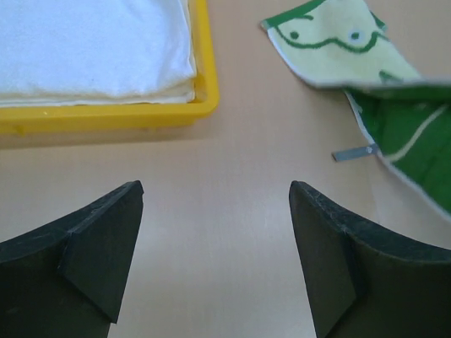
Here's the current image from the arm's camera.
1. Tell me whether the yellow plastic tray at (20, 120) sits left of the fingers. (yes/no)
Yes
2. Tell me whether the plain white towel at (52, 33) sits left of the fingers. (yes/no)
Yes
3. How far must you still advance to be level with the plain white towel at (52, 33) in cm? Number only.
23.3
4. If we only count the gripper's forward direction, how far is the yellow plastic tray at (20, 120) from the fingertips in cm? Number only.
11.1
